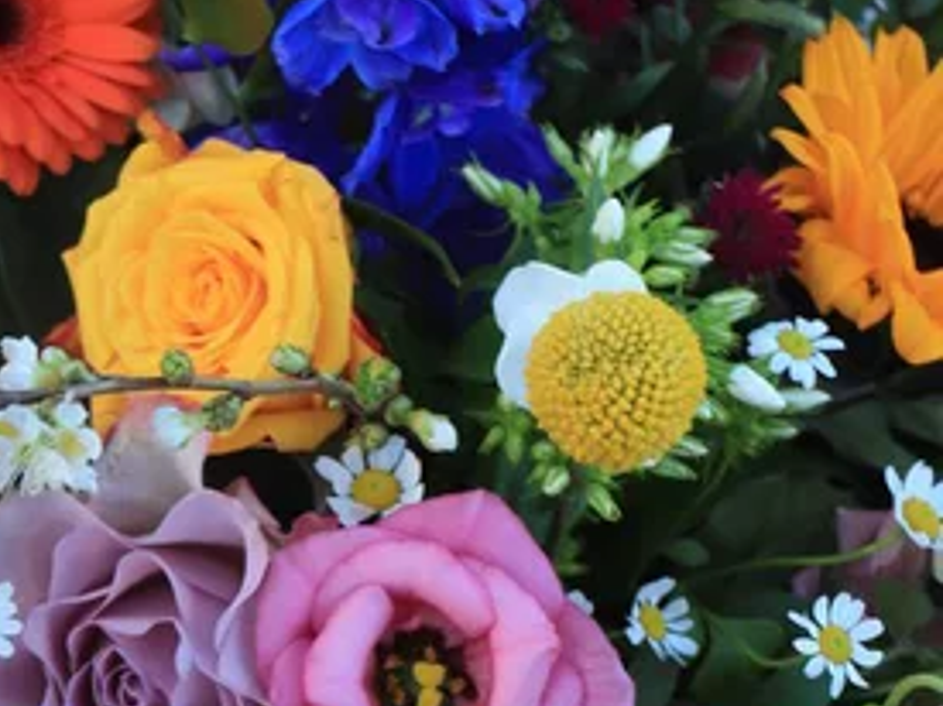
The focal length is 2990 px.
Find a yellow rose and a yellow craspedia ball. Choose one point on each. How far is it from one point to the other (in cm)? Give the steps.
Yellow rose: pixel (217, 279), depth ≈ 56.3 cm
Yellow craspedia ball: pixel (615, 378), depth ≈ 49.8 cm
Gap across the image ≈ 7.1 cm
Depth gap = 56.3 - 49.8 = 6.5 cm
Total distance = √(gap across the image² + depth gap²) = √(7.1² + 6.5²) = 9.6 cm
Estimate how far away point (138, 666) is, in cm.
55.7
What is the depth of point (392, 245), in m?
0.62
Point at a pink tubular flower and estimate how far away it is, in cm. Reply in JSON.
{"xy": [437, 683], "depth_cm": 55.2}
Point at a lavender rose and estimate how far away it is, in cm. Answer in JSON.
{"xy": [132, 704], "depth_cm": 56.1}
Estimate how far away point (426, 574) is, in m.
0.53
